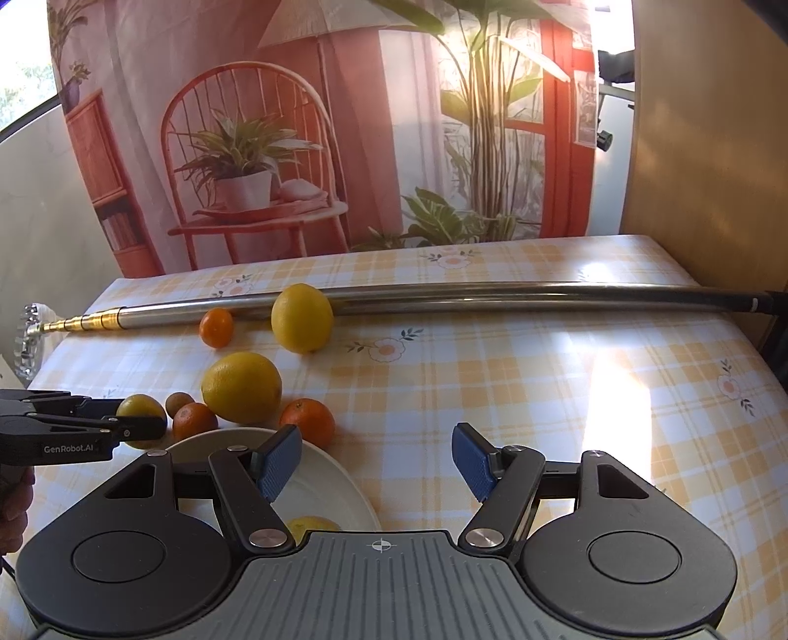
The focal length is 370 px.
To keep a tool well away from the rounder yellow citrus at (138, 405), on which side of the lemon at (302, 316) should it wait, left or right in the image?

Right

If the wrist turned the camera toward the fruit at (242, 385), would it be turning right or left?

Left

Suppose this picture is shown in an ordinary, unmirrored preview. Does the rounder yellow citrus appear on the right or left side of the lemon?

Left

